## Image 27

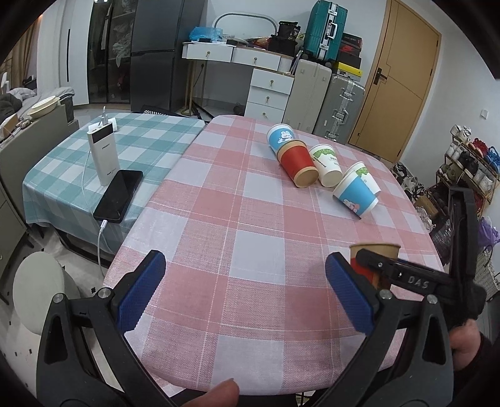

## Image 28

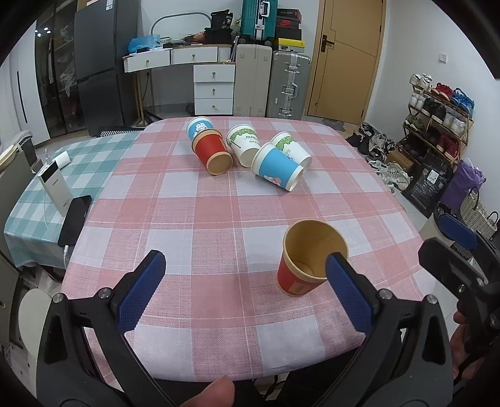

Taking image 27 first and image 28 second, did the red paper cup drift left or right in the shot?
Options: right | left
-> left
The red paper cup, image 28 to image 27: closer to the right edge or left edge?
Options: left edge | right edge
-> right edge
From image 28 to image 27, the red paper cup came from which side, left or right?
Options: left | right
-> left
